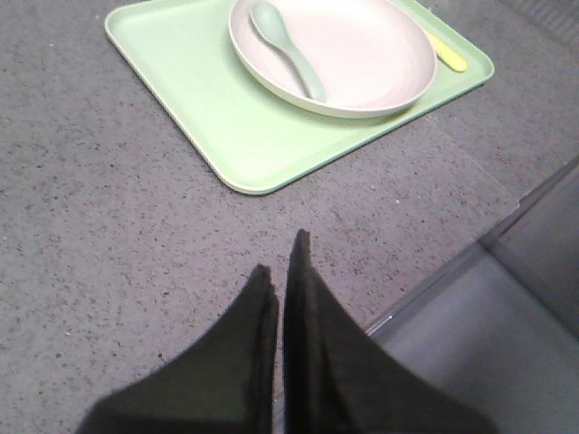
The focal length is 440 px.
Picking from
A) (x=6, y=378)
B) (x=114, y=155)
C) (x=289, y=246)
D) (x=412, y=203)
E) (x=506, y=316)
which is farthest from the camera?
(x=506, y=316)

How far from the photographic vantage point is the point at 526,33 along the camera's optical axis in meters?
0.618

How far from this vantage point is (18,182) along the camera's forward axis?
0.345 metres

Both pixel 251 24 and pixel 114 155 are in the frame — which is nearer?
pixel 114 155

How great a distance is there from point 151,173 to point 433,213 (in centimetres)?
24.8

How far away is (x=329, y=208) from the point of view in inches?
15.04

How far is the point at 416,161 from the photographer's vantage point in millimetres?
434

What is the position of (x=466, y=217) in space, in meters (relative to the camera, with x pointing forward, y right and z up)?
(0.402, 0.159, -0.018)

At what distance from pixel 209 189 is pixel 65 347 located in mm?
154

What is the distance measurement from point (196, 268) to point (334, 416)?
27.6 centimetres

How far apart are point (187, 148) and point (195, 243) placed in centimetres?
9.7

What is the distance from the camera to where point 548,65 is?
57.9cm

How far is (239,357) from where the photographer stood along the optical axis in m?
0.074

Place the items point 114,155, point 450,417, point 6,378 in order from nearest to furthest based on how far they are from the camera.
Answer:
point 450,417 < point 6,378 < point 114,155

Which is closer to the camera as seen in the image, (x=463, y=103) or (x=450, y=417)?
(x=450, y=417)

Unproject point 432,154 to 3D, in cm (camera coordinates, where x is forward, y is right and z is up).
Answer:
(44.4, 14.2, 4.3)

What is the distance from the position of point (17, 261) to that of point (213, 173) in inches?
6.18

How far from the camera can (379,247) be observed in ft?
1.203

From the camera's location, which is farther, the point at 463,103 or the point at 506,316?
the point at 506,316

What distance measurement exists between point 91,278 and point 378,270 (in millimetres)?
213

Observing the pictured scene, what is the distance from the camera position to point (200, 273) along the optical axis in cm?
32.6

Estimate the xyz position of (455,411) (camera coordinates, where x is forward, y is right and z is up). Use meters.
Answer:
(0.061, 0.023, -0.029)

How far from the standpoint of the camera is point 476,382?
98.4 cm
